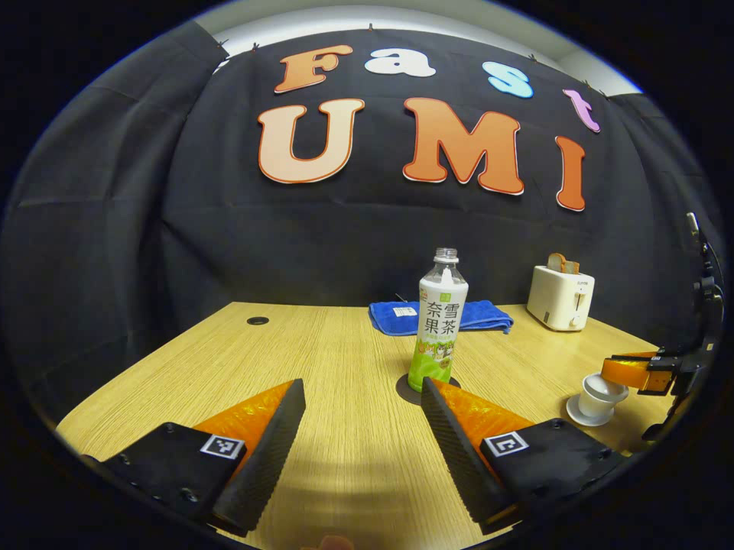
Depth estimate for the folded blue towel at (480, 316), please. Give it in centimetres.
53.4 cm
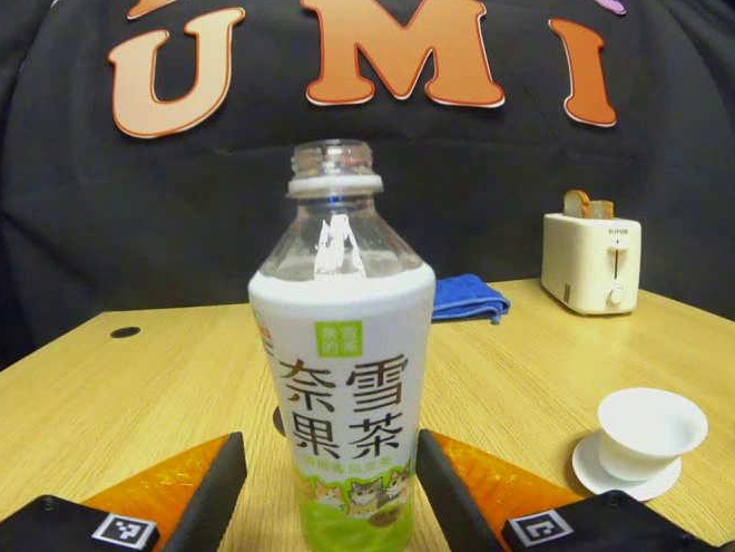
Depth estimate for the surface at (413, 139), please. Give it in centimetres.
58.0 cm
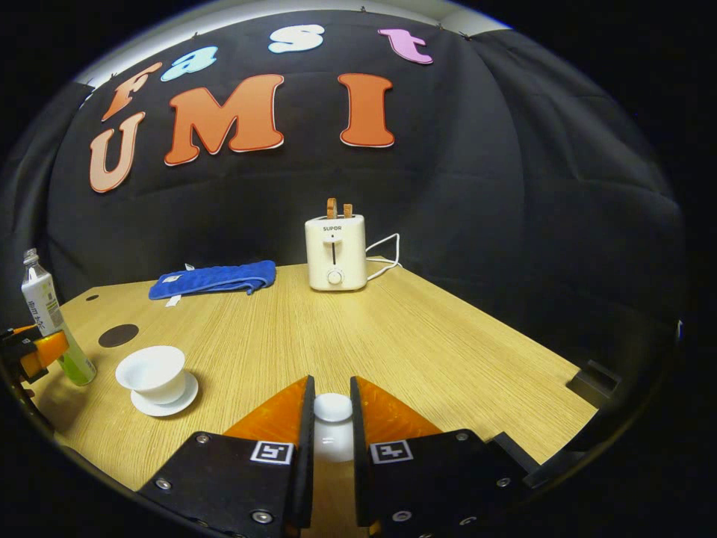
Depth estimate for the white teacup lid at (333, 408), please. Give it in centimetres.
10.8 cm
